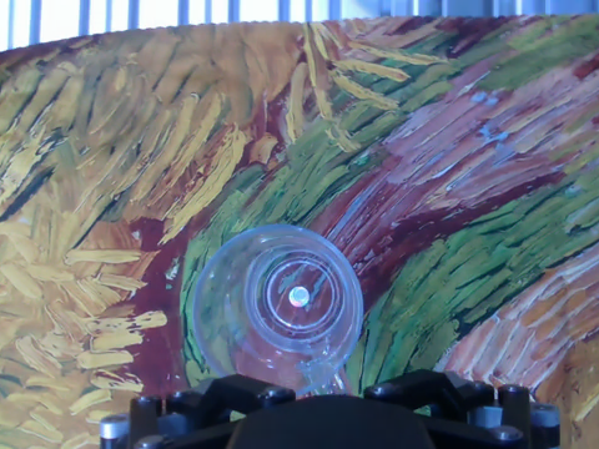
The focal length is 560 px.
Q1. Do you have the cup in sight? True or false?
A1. True.

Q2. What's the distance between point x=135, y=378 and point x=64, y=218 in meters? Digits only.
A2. 0.132

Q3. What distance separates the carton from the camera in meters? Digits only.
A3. Can't see any carton.

